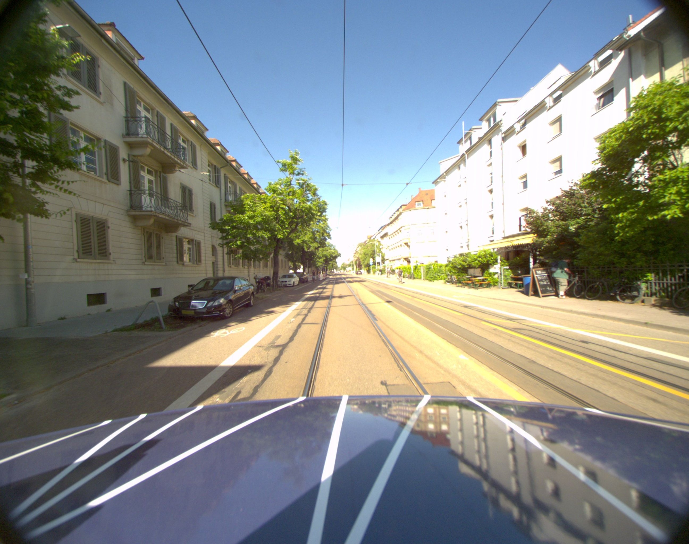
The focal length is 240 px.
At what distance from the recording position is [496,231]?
2485cm

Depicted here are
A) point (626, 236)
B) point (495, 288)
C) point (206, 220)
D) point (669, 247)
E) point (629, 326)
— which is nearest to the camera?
point (629, 326)

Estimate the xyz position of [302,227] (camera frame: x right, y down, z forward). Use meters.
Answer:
(-4.27, -4.66, 24.04)

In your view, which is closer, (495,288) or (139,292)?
(139,292)

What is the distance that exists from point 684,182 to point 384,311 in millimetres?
8436

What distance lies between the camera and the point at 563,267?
35.0 feet

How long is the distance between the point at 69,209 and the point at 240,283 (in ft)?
20.2

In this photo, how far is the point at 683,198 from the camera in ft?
19.8

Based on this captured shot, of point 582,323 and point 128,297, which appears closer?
point 582,323

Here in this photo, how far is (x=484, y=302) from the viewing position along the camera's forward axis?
38.6 feet

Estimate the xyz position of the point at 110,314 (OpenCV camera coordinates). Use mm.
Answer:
(-9514, 1623, 9780)

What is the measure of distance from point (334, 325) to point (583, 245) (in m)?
10.6

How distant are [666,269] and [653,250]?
752 mm

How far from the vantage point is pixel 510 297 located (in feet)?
42.8

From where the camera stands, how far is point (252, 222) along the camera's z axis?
13.5m

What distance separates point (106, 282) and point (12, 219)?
199 inches

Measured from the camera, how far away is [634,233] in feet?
24.2

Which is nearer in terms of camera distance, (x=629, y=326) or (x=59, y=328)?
(x=629, y=326)

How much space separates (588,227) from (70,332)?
69.1 feet

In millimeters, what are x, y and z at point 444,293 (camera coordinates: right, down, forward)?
(6629, 1247, 16352)

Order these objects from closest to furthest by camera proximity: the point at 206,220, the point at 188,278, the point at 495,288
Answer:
the point at 188,278, the point at 495,288, the point at 206,220

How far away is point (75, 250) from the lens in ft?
28.5

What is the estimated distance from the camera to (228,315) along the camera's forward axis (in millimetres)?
8666
